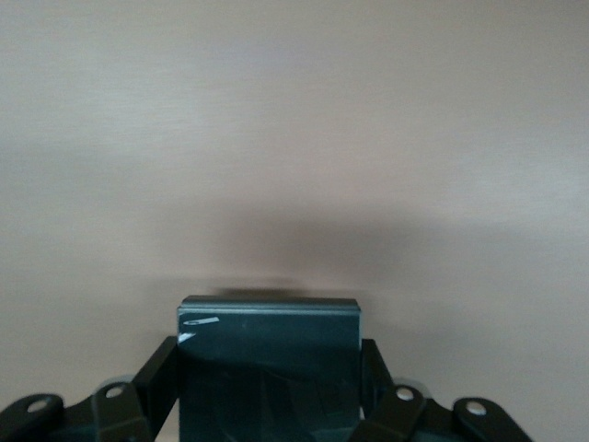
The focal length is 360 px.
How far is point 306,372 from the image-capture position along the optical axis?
139 millimetres

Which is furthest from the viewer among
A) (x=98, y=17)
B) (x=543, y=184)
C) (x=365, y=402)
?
(x=543, y=184)

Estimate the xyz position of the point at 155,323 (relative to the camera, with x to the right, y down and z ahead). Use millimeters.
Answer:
(-71, 51, 180)

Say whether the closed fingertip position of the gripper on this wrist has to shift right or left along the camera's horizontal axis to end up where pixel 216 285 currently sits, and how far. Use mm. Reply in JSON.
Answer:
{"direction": "left", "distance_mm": 29}

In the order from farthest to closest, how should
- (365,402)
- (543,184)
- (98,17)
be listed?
(543,184), (98,17), (365,402)

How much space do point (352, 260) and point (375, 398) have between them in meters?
0.075

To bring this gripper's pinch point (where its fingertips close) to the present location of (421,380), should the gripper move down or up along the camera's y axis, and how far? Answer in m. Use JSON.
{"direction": "down", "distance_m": 0.026}

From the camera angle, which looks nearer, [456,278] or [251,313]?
[251,313]

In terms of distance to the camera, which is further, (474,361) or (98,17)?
(474,361)

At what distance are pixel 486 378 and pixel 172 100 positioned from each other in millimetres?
217

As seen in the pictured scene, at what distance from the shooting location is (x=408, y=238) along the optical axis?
18.1 centimetres

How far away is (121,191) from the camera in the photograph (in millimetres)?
171

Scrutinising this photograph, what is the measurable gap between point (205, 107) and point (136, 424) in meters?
0.132

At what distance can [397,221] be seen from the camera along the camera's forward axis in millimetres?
180

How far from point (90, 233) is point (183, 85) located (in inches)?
3.33

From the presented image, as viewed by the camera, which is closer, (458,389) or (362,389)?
(362,389)

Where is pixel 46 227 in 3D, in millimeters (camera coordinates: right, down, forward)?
(-121, 3, 171)

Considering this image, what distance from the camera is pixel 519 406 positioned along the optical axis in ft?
0.642

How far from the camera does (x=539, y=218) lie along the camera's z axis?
183 mm

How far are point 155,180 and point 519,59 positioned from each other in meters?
0.187

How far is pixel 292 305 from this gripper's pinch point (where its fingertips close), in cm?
3.7

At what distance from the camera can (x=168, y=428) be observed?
0.174 meters

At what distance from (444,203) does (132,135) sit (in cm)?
15.6

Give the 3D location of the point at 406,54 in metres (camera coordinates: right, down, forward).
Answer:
(0.053, -0.081, 0.170)

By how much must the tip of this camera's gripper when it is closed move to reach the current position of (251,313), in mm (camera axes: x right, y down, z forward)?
(-7, -24, -25)

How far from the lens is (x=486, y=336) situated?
0.190 metres

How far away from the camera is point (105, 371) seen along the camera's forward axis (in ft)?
0.595
